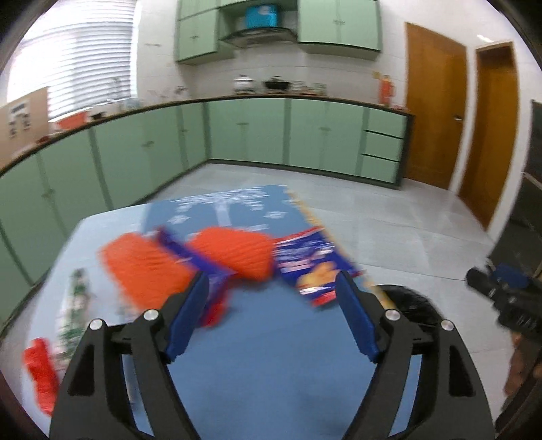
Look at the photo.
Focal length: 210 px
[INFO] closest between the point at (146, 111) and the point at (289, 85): The point at (146, 111).
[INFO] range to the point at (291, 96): 1.7 meters.
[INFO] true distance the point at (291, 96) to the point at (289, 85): 0.3 meters.
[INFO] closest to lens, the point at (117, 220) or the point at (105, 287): The point at (105, 287).
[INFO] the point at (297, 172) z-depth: 2.1 meters.
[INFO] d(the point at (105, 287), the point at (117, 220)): 0.2 meters.
